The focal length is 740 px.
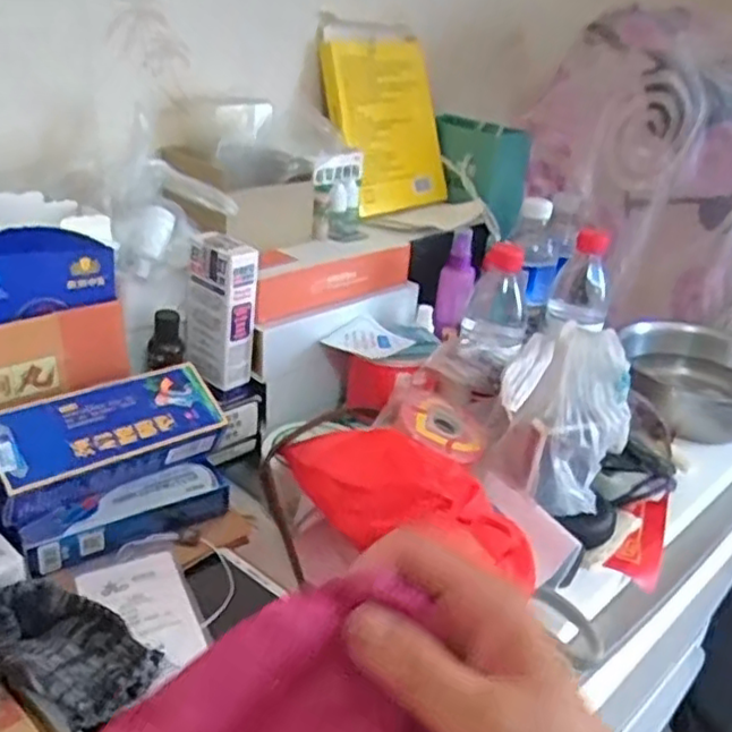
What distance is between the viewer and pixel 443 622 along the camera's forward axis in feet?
0.826

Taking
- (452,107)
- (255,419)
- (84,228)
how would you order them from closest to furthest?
(84,228)
(255,419)
(452,107)

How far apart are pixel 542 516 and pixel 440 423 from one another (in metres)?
0.114

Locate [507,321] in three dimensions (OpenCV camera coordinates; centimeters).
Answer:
(14.5, -4.6, 76.2)

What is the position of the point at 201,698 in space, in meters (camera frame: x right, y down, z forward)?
(-0.052, 0.105, 0.233)

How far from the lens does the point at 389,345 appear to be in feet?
2.228

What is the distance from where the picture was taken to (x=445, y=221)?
82.3 cm

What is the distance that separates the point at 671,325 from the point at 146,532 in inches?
26.94

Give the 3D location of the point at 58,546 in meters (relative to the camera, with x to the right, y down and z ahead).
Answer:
(-0.194, 0.114, 0.466)

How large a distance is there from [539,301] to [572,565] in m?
0.340

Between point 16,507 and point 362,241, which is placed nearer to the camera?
point 16,507

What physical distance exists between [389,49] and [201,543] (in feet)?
1.881

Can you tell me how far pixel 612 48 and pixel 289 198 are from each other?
0.412 metres

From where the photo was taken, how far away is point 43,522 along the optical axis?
46.9 centimetres

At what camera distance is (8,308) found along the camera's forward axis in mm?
495

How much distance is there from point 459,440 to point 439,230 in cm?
25.5

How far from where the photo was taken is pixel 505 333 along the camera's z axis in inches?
30.11

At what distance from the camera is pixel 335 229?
737 millimetres

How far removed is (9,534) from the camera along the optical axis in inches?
18.27

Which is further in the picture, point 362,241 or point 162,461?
point 362,241

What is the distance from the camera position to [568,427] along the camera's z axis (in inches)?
22.84

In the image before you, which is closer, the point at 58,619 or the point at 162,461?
the point at 58,619

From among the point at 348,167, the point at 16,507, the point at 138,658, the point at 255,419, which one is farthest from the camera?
the point at 348,167
